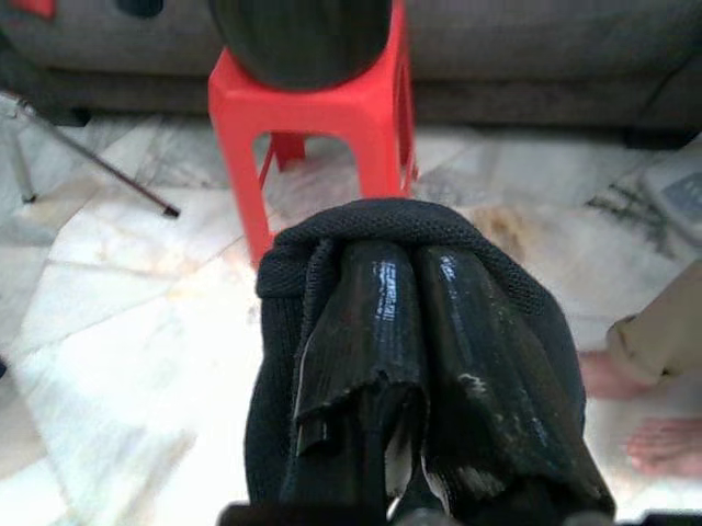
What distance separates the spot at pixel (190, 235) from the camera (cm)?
100.8 cm

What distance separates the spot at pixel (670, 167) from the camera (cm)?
95.3 cm

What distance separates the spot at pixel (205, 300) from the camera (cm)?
92.2 cm

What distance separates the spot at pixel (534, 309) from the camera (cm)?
9.1 cm

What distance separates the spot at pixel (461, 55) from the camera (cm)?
83.4 cm

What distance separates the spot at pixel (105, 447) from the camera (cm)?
78.7 cm

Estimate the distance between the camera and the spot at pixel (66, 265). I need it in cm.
99.3 cm

